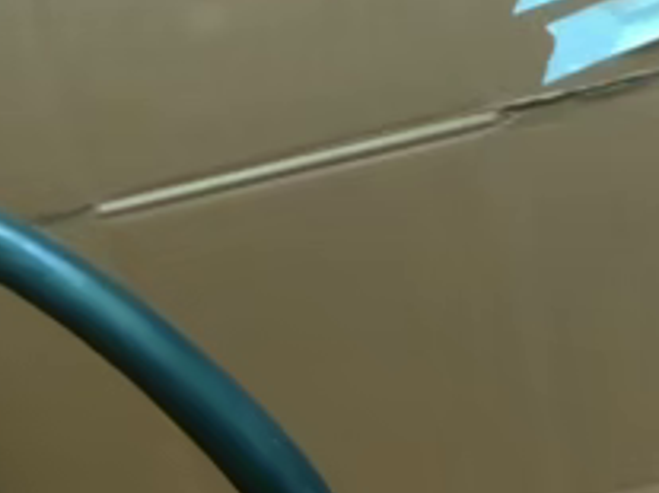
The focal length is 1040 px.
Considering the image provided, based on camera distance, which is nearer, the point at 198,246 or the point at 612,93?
the point at 612,93

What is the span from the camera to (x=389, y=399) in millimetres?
1054

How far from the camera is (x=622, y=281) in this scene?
3.267 ft

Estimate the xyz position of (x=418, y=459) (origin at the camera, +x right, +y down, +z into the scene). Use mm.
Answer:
(95, 224, 1082)

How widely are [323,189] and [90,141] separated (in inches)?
8.43

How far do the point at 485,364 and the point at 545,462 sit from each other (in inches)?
5.44

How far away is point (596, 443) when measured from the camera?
106.9 cm

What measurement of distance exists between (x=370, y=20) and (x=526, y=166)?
0.197 metres

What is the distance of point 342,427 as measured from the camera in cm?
106.9

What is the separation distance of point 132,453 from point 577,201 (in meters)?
0.521

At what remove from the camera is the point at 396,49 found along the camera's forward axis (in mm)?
916

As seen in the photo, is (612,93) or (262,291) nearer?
(612,93)

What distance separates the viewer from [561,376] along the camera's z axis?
3.408 ft

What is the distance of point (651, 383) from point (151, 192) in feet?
1.750

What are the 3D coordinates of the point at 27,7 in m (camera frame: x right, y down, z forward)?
(-0.257, -0.205, 0.911)

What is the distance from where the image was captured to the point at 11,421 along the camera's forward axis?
107.3 centimetres

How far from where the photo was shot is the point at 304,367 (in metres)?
1.043

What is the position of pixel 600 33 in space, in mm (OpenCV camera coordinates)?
(241, -189, 903)

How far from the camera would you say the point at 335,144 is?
0.951 m

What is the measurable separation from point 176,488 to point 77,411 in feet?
0.432
